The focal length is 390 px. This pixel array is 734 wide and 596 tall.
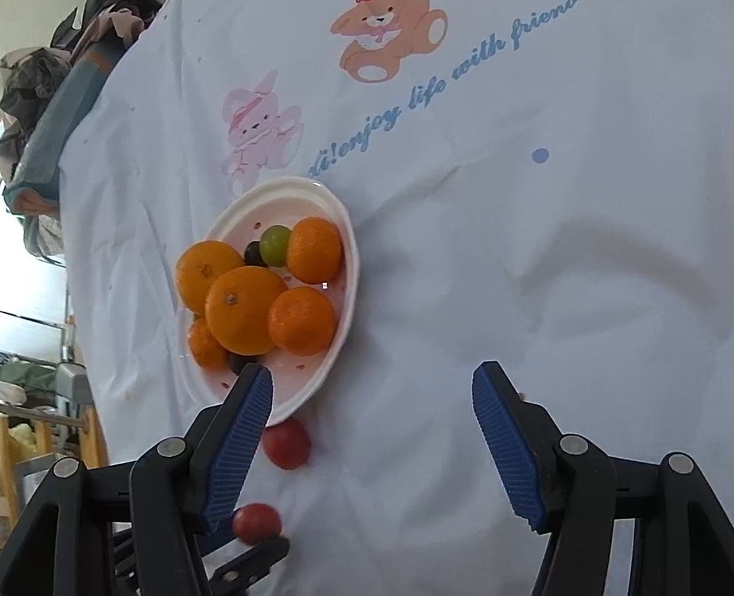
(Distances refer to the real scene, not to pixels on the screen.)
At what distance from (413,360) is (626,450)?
0.124 m

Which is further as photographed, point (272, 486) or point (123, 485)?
point (272, 486)

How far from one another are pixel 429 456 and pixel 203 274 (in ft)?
0.676

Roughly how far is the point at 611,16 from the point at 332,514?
0.373 metres

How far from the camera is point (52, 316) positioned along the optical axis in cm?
195.0

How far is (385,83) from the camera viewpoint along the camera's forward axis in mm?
272

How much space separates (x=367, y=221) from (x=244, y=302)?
0.096 metres

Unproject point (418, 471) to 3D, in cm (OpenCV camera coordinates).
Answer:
(2.7, 9.4, 19.5)

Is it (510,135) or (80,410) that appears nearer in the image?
(510,135)

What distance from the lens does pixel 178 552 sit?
50 mm

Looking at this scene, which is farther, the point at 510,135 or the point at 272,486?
the point at 272,486

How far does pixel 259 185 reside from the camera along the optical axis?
309 mm

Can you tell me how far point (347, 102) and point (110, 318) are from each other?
37.6cm

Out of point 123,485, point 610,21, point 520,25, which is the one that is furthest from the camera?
point 520,25

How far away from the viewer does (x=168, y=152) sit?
0.434 metres

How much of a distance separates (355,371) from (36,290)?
108.04 inches

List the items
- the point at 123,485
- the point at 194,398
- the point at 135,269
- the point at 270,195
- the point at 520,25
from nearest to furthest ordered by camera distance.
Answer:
the point at 123,485 < the point at 520,25 < the point at 194,398 < the point at 270,195 < the point at 135,269

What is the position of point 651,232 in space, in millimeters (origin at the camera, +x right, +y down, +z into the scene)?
(137, -29, 150)

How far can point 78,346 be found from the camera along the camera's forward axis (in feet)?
6.171

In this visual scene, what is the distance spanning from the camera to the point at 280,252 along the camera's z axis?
283mm

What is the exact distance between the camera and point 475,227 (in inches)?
8.28

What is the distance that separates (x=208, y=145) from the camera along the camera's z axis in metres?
0.394

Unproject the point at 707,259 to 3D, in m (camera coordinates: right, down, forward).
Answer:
(0.160, -0.014, 0.131)
